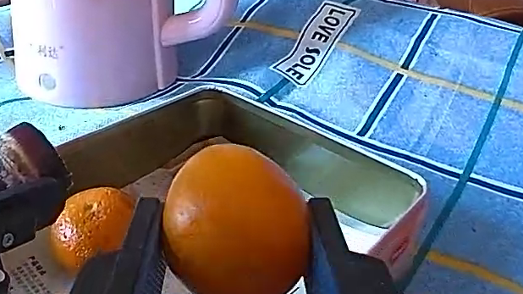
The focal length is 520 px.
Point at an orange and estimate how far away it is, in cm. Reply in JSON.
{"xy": [233, 222], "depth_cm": 10.3}
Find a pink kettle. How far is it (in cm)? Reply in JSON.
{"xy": [97, 35], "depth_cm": 37.2}
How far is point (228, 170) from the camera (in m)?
0.111
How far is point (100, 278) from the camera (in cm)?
8.8
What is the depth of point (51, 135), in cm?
34.0
